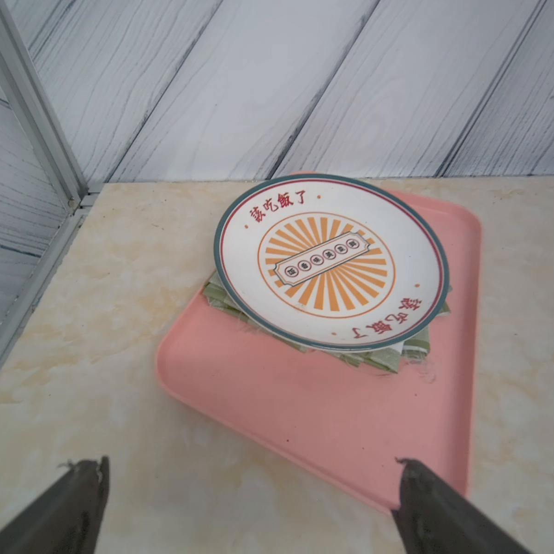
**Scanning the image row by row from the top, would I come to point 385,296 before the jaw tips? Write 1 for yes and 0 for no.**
1

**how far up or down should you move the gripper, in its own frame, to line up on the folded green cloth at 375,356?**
5.4 centimetres down

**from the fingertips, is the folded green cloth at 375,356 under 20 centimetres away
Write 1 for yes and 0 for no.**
1

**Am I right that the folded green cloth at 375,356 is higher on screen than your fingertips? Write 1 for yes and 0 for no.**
1

